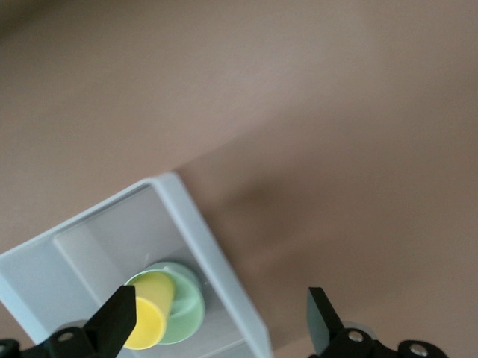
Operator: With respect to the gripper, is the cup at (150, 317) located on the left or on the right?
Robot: left
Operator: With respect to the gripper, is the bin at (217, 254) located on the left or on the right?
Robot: left
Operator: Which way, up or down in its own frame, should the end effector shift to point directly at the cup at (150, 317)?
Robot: down
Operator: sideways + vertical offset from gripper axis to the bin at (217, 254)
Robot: left: 2.4 cm, down: 6.2 cm
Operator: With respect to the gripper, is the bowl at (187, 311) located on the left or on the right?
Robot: left
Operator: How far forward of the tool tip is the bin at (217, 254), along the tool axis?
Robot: 24.2 cm
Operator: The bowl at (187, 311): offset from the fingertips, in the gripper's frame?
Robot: left: 6.5 cm, down: 14.0 cm, forward: 22.9 cm
